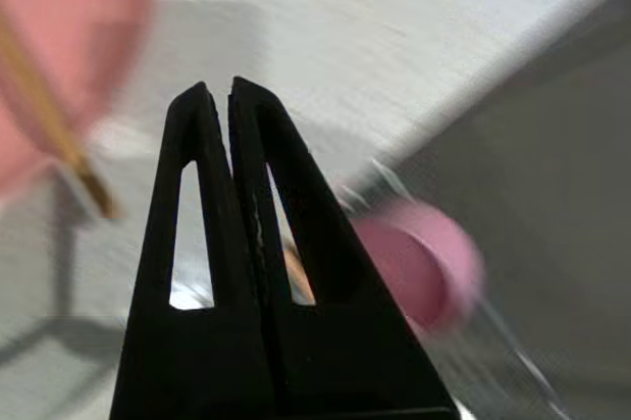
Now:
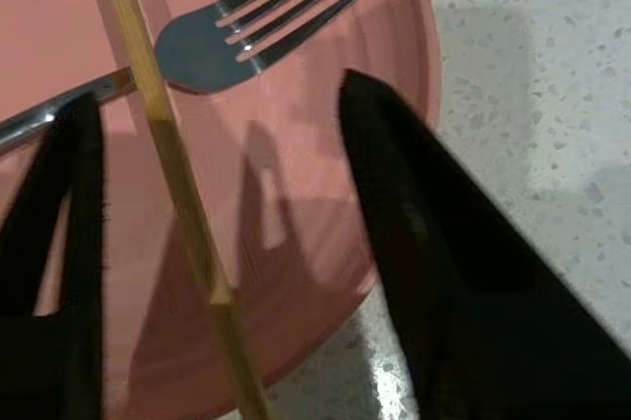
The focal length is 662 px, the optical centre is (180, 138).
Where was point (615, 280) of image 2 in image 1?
[290, 57]
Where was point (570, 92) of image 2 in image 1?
out of view
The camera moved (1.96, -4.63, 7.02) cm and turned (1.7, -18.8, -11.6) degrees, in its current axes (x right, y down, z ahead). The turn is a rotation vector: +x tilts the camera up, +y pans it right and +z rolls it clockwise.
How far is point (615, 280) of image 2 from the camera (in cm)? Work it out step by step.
In image 1: (290, 57)
Lens distortion: small
Corrected for the turn = (290, 57) rotated by (-1.7, 18.8, 11.6) degrees = (548, 119)
Disparity in y = 119 - 280 = -161 px
Pixels from centre = 119 - 138 = -19 px
Depth = (focal length · move down - pixels from centre · move ahead) / disparity = (662 · (-4.63) - (-19) · 7.02) / (-161) = (-3065.06 - (-133.38)) / (-161) = -2931.68 / (-161) = 18.2 cm
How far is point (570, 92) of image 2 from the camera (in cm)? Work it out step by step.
In image 1: out of view, so can't triangulate
Depth ≈ 19.4 cm
